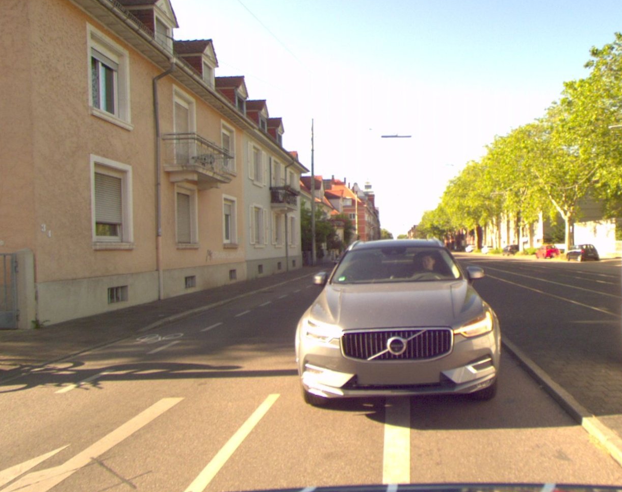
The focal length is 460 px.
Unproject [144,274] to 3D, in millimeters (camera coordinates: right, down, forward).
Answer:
(-4555, 823, 14355)

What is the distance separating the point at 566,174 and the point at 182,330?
36.7 metres

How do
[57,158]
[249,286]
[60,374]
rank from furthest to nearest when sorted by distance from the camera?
[249,286], [57,158], [60,374]

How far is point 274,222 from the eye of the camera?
27.9 m

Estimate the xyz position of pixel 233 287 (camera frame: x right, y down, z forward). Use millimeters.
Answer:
(-2978, 1742, 20093)

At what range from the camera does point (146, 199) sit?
14.5 m

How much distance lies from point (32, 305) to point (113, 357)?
288 centimetres

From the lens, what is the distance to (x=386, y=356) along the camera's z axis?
146 inches

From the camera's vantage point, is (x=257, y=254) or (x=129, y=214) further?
(x=257, y=254)

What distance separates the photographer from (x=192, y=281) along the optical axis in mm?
17581

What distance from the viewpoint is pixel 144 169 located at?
1455 centimetres

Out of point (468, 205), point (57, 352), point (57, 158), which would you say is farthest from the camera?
point (468, 205)

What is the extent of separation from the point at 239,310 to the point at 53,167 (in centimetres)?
566

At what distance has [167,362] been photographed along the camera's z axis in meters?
7.80

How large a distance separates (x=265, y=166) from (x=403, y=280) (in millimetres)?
20397

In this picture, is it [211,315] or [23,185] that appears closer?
[23,185]

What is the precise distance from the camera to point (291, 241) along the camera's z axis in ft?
105

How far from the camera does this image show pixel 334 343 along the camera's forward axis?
3.90 metres

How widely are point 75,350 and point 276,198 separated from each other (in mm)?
19844

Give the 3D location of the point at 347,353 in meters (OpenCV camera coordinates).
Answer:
(0.33, 0.87, 3.75)

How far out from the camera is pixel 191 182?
15.8 m

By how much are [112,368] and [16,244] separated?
4.37 metres

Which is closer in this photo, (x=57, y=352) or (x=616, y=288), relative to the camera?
(x=57, y=352)
